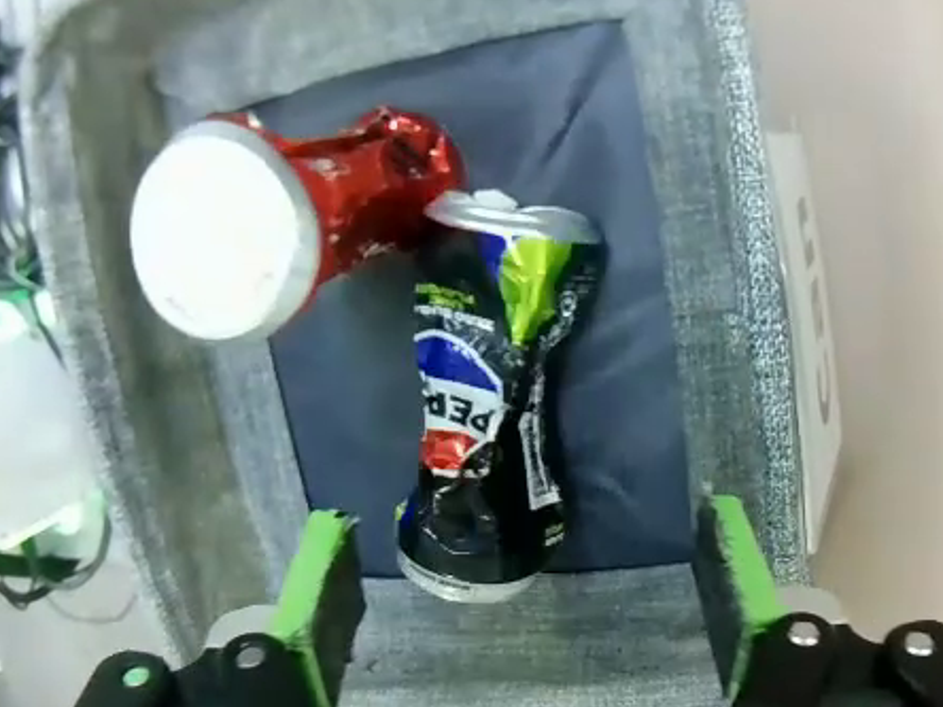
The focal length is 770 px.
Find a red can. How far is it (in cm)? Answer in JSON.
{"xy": [281, 213], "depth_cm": 16.0}
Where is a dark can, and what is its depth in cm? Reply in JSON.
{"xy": [487, 412], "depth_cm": 24.0}
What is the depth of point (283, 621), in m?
0.10
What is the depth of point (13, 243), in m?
0.48
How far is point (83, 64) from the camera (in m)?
0.23
